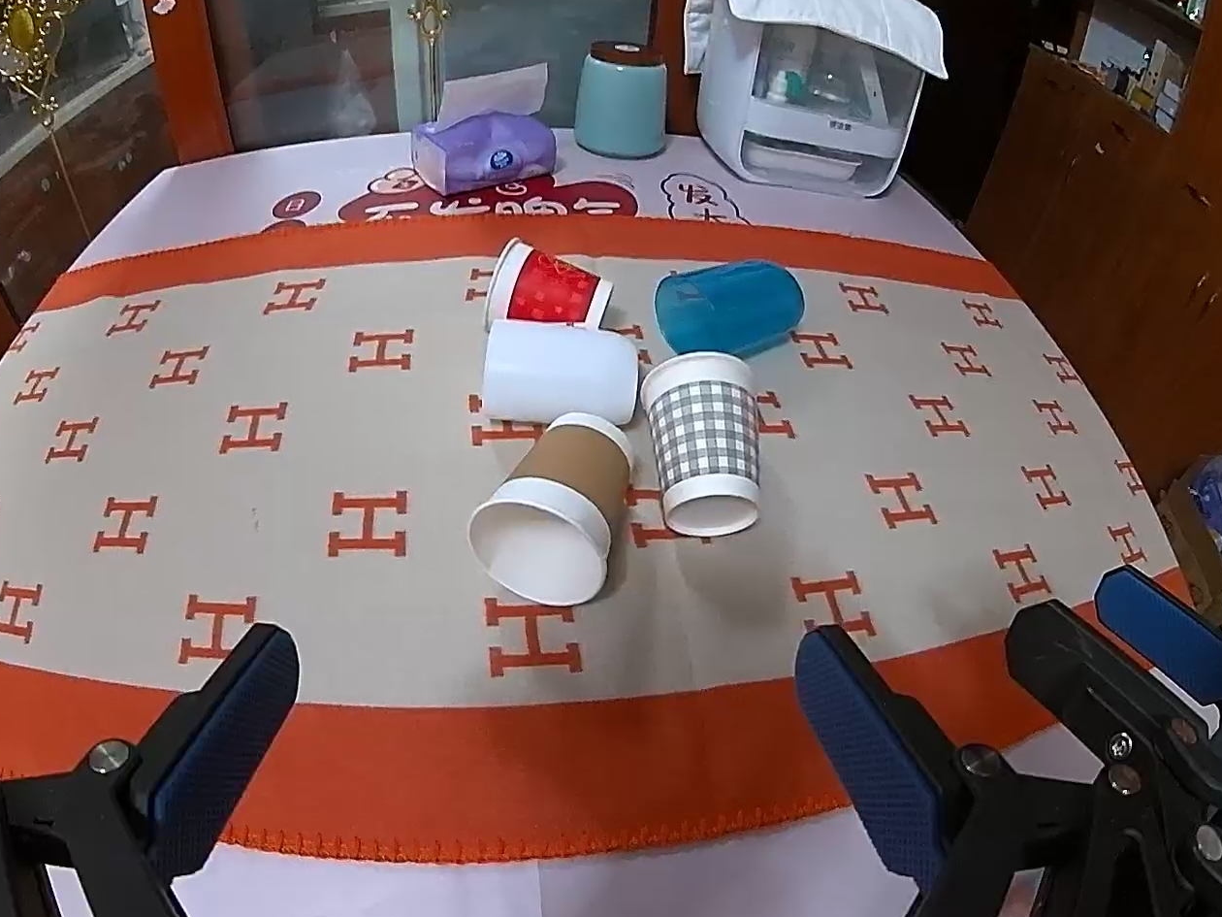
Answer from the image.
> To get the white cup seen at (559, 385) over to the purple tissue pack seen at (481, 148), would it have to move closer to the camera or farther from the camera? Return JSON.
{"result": "farther"}
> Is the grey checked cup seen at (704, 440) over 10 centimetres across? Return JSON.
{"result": false}
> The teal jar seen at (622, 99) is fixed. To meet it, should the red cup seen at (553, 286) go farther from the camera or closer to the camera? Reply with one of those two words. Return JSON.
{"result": "farther"}
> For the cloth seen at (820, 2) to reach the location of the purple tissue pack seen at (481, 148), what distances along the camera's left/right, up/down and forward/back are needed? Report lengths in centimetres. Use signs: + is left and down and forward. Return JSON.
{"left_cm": 36.0, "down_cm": 16.2, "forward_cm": 12.1}
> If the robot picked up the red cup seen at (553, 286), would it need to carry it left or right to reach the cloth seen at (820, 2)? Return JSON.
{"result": "right"}
